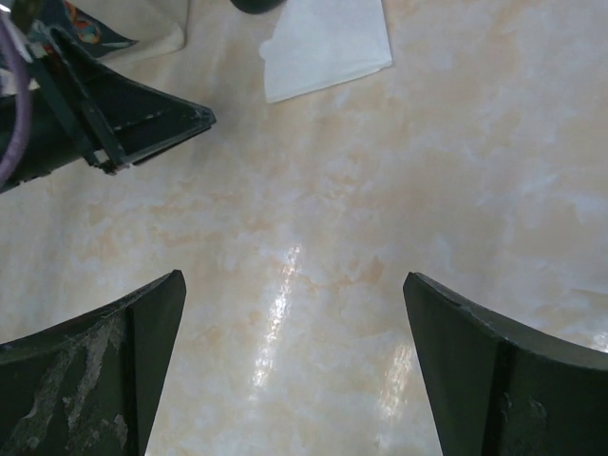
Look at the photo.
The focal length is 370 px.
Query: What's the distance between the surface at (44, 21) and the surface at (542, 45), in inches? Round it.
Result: A string stretched from the surface at (44, 21) to the surface at (542, 45) would measure 17 inches.
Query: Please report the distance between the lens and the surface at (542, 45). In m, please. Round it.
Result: The surface at (542, 45) has a depth from the camera of 0.25 metres.
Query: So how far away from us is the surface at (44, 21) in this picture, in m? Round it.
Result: From where the picture was taken, the surface at (44, 21) is about 0.37 metres away.
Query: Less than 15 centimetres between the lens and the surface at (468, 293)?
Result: No
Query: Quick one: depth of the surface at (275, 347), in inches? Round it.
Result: In camera coordinates, the surface at (275, 347) has a depth of 12 inches.
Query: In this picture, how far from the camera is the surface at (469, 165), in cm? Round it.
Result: The camera is separated from the surface at (469, 165) by 26 centimetres.
